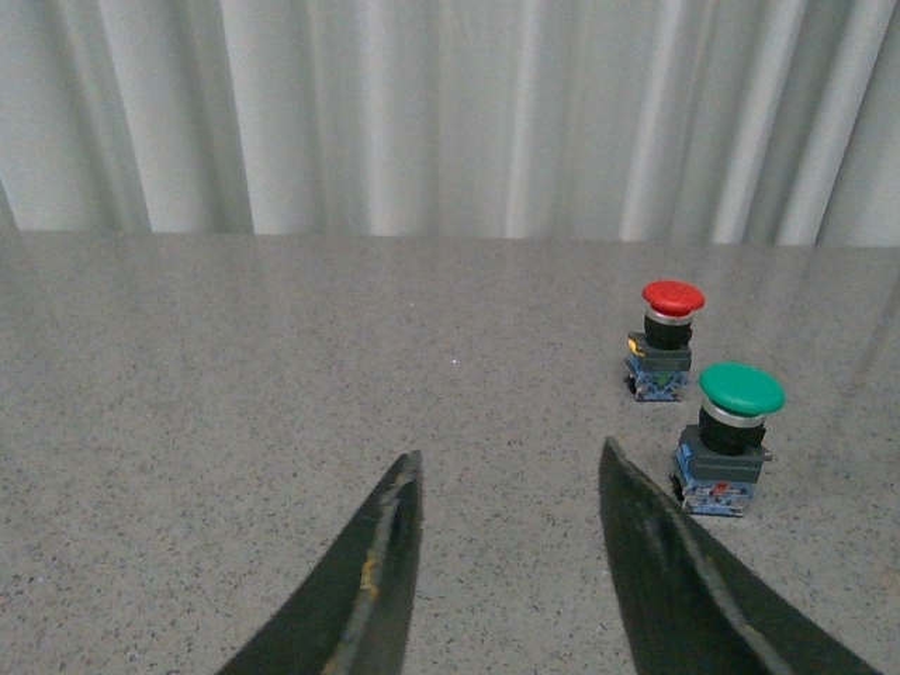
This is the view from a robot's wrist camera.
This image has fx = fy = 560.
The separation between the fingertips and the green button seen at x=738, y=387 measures 20.7 centimetres.
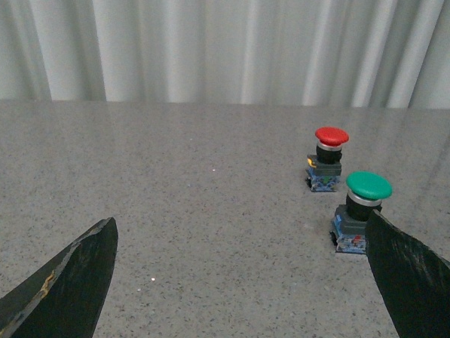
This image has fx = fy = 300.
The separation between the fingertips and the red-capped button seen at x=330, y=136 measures 28.6 centimetres.
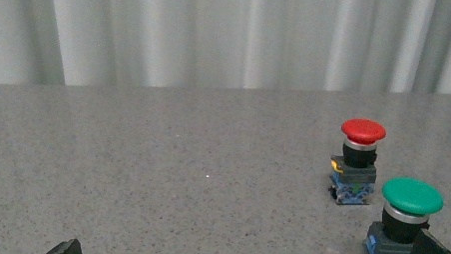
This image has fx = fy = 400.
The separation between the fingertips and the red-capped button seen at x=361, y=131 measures 28.4 centimetres.
